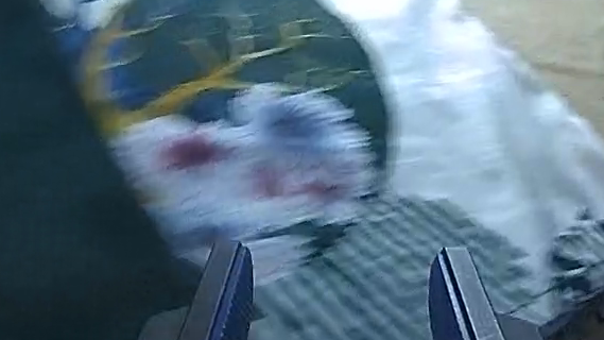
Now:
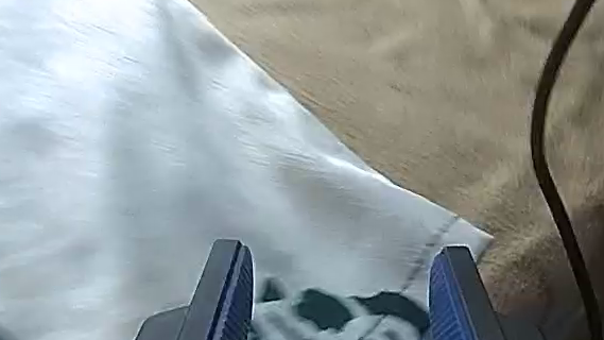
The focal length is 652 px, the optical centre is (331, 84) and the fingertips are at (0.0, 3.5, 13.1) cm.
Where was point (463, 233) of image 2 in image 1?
out of view
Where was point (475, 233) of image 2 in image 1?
out of view
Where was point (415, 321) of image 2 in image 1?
out of view
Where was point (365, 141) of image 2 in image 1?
out of view
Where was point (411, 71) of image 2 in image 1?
out of view
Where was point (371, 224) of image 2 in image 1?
out of view
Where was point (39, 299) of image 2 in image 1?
[472, 195]
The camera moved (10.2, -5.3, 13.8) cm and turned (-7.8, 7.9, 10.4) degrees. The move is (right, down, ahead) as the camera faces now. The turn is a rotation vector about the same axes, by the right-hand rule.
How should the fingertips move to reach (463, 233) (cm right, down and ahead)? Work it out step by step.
Same point in image 1: out of view, so can't triangulate
Estimated depth ~ 19.0 cm
Right of the camera ~ 4.0 cm
Down from the camera ~ 4.5 cm
From the fingertips = (right, down, depth) - fingertips = (4.0, 4.5, 19.0) - (0.0, 3.5, 13.1) = (4.0, 1.0, 5.9) cm
If I closed now, would that point be between the fingertips? no
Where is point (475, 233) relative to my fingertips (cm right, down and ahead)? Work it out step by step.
Same point in image 1: out of view, so can't triangulate
Estimated depth ~ 19.2 cm
Right of the camera ~ 4.4 cm
Down from the camera ~ 4.5 cm
From the fingertips = (right, down, depth) - fingertips = (4.4, 4.5, 19.2) - (0.0, 3.5, 13.1) = (4.4, 1.0, 6.1) cm
If I closed now, would that point be between the fingertips? no
